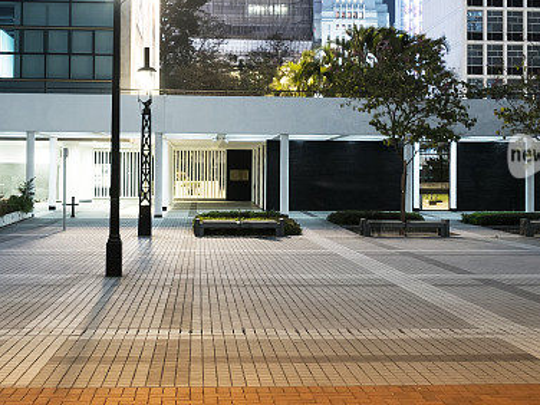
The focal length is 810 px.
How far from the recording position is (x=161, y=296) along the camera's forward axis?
12.1m

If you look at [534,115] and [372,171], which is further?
[372,171]

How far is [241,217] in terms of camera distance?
23.6 m

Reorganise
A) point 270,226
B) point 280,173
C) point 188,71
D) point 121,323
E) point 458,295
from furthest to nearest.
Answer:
point 188,71
point 280,173
point 270,226
point 458,295
point 121,323

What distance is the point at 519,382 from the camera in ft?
24.0

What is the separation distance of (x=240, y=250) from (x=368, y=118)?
13.5 m

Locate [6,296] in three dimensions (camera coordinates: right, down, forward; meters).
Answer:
(-3.86, 1.37, 11.93)

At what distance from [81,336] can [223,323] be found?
175 cm

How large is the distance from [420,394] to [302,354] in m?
1.78

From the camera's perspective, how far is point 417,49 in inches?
1052

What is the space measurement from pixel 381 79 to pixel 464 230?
5.51 meters

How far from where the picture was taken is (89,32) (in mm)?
37267

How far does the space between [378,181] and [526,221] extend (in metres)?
13.2

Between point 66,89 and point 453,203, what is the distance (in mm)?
18348

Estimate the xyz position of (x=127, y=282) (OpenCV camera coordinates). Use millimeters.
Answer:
(-2388, 1326, 13634)

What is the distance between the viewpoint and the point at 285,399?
6.75 metres

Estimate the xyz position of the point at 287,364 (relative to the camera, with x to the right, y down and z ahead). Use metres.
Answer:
(0.17, 1.56, 8.02)

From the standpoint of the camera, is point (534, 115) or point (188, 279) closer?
point (188, 279)

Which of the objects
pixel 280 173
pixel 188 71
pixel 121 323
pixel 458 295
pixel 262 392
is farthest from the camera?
pixel 188 71

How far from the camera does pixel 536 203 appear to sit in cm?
3751

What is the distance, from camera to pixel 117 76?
14.5 meters

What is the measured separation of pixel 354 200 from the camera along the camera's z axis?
3690 centimetres

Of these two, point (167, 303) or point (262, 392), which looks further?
point (167, 303)
